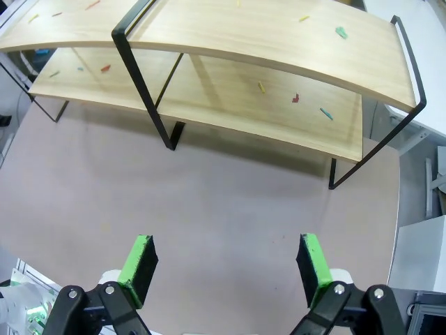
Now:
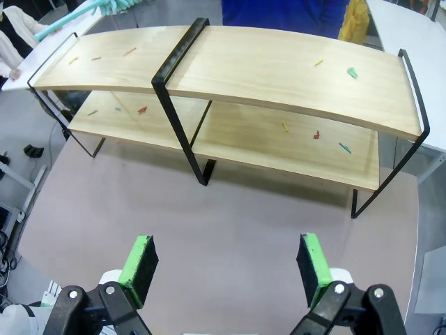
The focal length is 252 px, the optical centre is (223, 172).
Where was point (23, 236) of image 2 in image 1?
out of view
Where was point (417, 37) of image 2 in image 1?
[404, 12]
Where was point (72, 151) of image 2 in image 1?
[35, 116]
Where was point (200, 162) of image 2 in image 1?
[167, 125]
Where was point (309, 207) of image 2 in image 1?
[284, 175]
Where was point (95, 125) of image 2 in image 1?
[57, 88]
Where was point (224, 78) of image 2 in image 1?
[194, 29]
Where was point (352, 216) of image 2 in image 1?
[330, 187]
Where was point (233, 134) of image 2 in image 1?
[203, 94]
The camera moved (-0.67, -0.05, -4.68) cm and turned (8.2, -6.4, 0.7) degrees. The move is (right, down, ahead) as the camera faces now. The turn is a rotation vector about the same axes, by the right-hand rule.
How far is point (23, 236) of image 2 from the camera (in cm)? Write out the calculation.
Same point in image 1: out of view, so can't triangulate
Estimated depth ≈ 66.9 cm
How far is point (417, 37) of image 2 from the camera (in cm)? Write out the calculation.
Same point in image 1: (404, 12)
Lens distortion: too large to triangulate
Estimated depth ≈ 90.5 cm
